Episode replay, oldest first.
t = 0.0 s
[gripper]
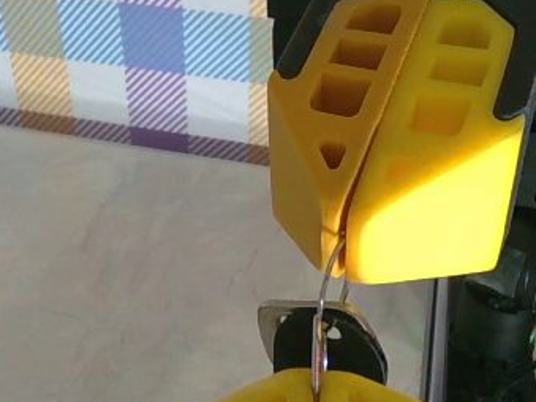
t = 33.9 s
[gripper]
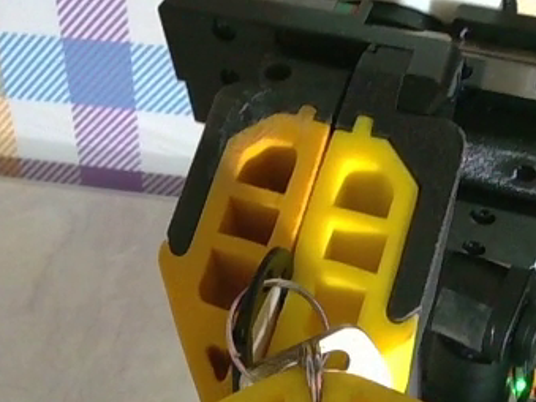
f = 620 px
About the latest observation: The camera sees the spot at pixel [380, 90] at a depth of 0.122 m.
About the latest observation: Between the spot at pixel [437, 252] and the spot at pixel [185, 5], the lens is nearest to the spot at pixel [437, 252].
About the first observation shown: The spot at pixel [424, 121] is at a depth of 0.113 m.
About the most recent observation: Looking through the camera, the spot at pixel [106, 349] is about 0.550 m away.
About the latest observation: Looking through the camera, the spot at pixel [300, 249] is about 0.116 m away.
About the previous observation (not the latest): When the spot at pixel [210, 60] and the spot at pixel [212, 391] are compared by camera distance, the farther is the spot at pixel [210, 60].
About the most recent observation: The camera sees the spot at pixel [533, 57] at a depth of 0.130 m.
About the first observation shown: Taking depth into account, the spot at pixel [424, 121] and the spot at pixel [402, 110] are 0.005 m apart.
